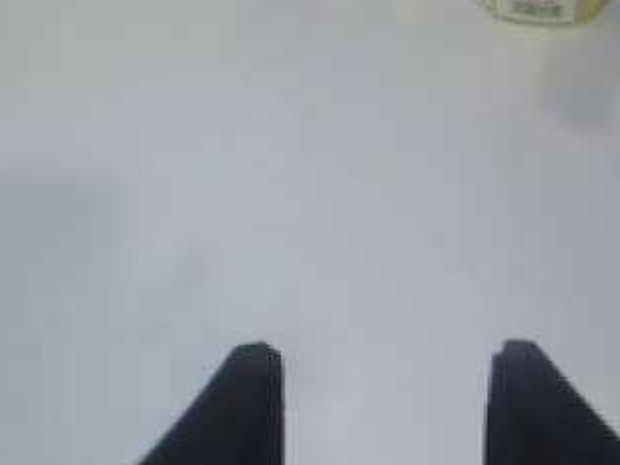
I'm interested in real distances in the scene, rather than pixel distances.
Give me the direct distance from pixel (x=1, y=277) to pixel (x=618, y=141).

12.0 in

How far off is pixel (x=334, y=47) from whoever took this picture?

19.5 in

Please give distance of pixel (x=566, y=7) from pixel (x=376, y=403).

8.0 in

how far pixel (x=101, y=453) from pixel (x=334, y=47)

8.8 in

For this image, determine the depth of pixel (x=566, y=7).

17.8 in

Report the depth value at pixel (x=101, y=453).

18.2 in

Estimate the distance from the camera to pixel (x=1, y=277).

19.5 in

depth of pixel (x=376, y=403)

17.5 in

